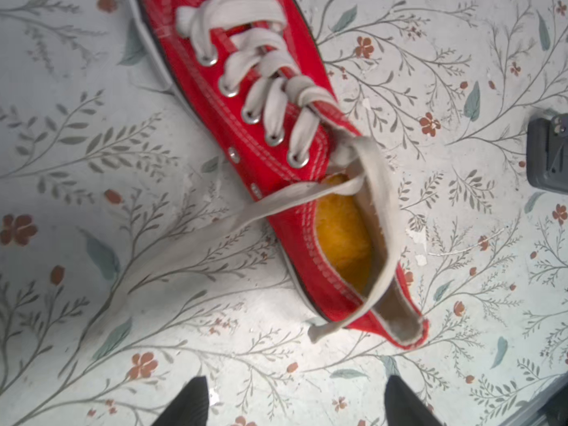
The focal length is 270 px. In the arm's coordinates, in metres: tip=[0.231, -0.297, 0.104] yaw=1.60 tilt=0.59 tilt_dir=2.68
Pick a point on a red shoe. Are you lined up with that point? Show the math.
Red shoe: at (233, 50)
Where the gripper would land: (253, 323)
Error right in the picture: about -0.018 m
Error up in the picture: about 0.131 m
Picture right, in the arm's axes = (cos(yaw), sin(yaw)) = (cos(1.60), sin(1.60)) = (-0.029, 1.000)
Picture up, in the arm's axes = (-sin(yaw), cos(yaw)) = (-1.000, -0.029)
Move = error right * picture right + error up * picture up = -0.018 * (-0.029, 1.000) + 0.131 * (-1.000, -0.029) = (-0.130, -0.022) m
New position = tip + move = (0.231, -0.297) + (-0.130, -0.022) = (0.101, -0.319) m
Length of the move = sqrt((-0.130)^2 + (-0.022)^2) = 0.132 m
Lined up (within 0.02 m)? 0.132 >= 0.02, so no
